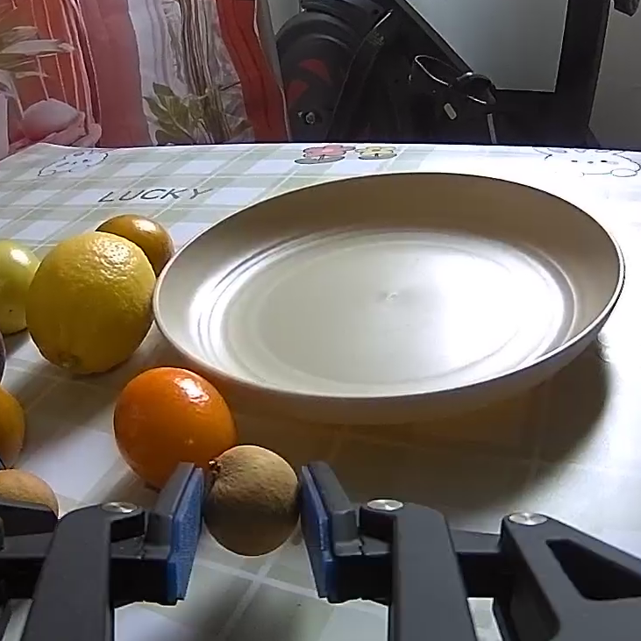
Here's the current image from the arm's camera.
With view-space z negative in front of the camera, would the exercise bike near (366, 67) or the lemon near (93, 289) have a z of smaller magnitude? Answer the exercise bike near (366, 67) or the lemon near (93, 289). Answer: the lemon
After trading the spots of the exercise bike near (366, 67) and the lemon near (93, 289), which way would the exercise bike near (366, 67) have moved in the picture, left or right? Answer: left
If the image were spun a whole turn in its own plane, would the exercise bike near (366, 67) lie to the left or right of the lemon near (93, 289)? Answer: right
